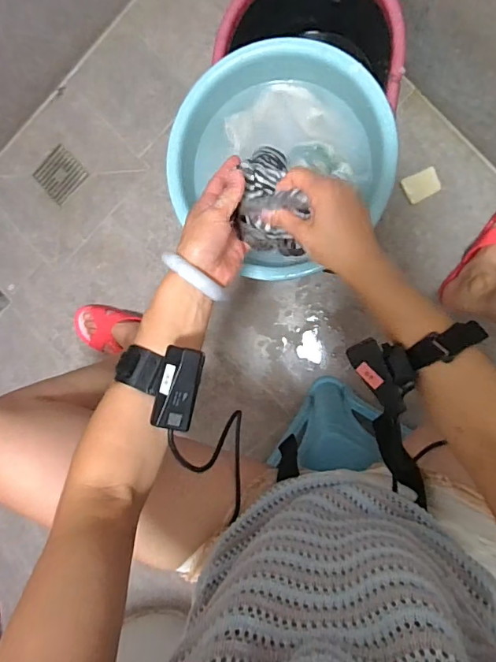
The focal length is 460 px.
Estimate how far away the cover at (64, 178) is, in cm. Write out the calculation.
Endpoints: (75, 158), (44, 191)
Physical size ≈ 10.0 cm
Size in the image = √((75 − 44)² + (191 − 158)²) = 45 px
Depth = focal length × physical size / size in the image = 460 × 10.0 / 45 = 102.2 cm
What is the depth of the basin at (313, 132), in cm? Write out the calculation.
Endpoints: (283, 37), (283, 280)
Physical size ≈ 31.6 cm
Size in the image = 280 − 37 = 243 px
Depth = focal length × physical size / size in the image = 460 × 31.6 / 243 = 59.8 cm
